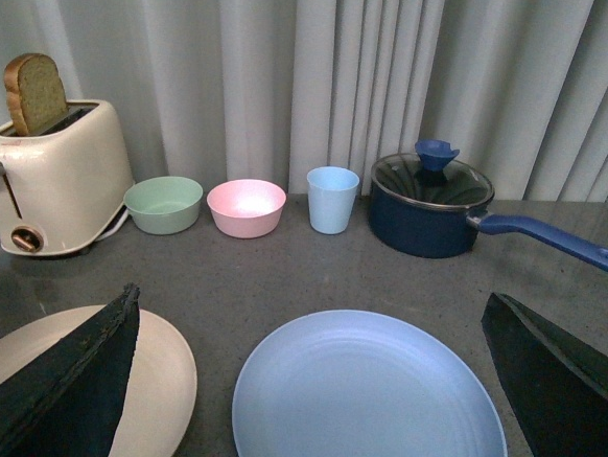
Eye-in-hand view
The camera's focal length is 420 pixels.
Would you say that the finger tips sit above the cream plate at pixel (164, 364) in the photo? Yes.
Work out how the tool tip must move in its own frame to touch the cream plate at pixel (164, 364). 114 mm to the left, 257 mm down and 195 mm forward in the gripper frame.
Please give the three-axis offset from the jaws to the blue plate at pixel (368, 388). Roughly 81 mm to the right, 273 mm down and 180 mm forward.
